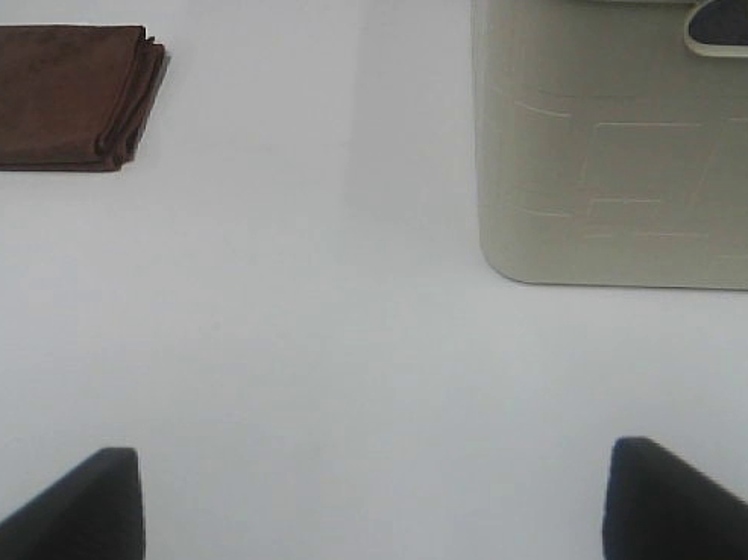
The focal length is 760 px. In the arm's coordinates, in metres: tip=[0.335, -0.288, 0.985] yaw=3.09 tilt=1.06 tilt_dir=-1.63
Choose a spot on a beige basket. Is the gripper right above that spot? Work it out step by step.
Beige basket: at (657, 161)
Spot straight below the gripper: below the image
Offset right in the image ≈ 0.148 m
Offset up in the image ≈ 0.235 m
Image right, in the arm's axes = (cos(yaw), sin(yaw)) = (cos(3.09), sin(3.09)) = (-0.999, 0.052)
Image up, in the arm's axes = (-sin(yaw), cos(yaw)) = (-0.052, -0.999)
Move = offset right × image right + offset up × image up = 0.148 × (-0.999, 0.052) + 0.235 × (-0.052, -0.999) = (-0.160, -0.227) m
Goal = tip + move = (0.335, -0.288) + (-0.160, -0.227) = (0.175, -0.515) m
Distance to move = √((-0.160)² + (-0.227)²) = 0.278 m
Lined up (within 0.02 m)? 0.278 ≥ 0.02, so no
